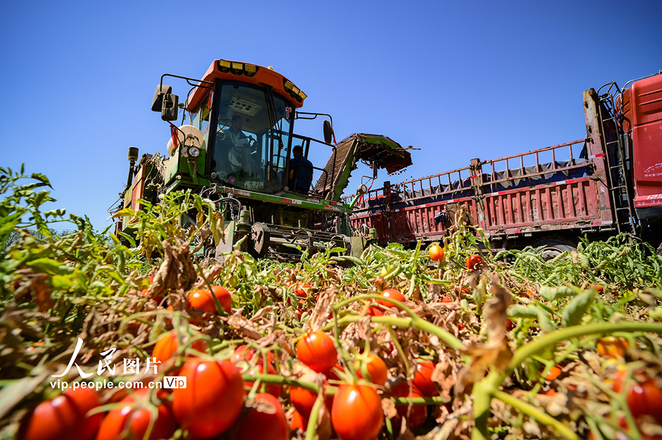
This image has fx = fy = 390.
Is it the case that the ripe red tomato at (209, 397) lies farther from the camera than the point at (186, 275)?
nope

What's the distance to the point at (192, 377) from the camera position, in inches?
around 11.4 inches

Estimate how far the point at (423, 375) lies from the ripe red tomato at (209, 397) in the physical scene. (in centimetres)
around 18.2 centimetres

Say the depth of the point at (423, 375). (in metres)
around 0.343 metres

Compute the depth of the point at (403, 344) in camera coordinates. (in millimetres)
around 345 millimetres

